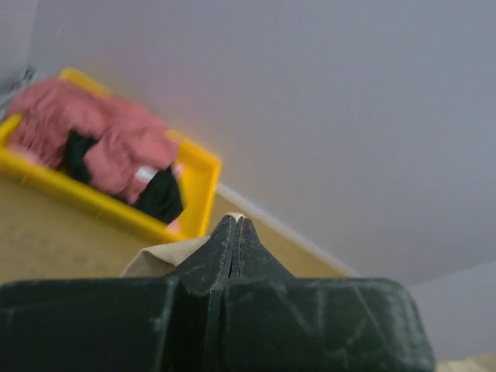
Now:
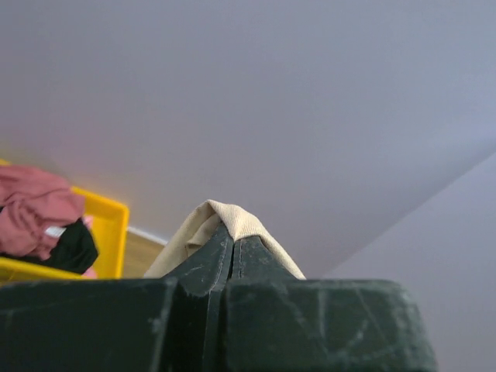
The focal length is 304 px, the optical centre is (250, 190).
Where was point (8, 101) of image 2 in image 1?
[118, 25]
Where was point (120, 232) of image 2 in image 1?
[209, 188]
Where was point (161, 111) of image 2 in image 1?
[279, 50]
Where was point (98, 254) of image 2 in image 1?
[183, 208]
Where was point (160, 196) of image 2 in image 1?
[255, 156]
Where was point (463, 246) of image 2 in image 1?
out of view
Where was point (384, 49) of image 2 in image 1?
out of view
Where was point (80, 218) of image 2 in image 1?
[171, 165]
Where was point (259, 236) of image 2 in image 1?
moved
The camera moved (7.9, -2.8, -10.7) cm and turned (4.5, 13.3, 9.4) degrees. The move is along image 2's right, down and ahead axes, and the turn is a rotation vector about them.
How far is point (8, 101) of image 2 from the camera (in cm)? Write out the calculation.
Same point in image 1: (118, 25)
Lens distortion: small
With the camera's turn undone = (118, 25) rotated by (-4.5, -13.3, -9.4) degrees = (3, 65)
Shift in y = 65 - 101 = -36 px
Pixels from centre = 65 - 190 = -125 px
Depth = (focal length * move down - pixels from centre * move ahead) / shift = (304 * (-2.8) - (-125) * (-10.7)) / (-36) = (-851.2 - 1337.5) / (-36) = -2188.7 / (-36) = 60.8 cm
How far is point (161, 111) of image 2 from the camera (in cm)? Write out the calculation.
Same point in image 1: (279, 50)
Lens distortion: small
With the camera's turn undone = (279, 50) rotated by (-4.5, -13.3, -9.4) degrees = (188, 79)
Shift in y = 79 - 111 = -32 px
Pixels from centre = 79 - 190 = -111 px
Depth = (focal length * move down - pixels from centre * move ahead) / shift = (304 * (-2.8) - (-111) * (-10.7)) / (-32) = (-851.2 - 1187.7) / (-32) = -2038.9 / (-32) = 63.7 cm
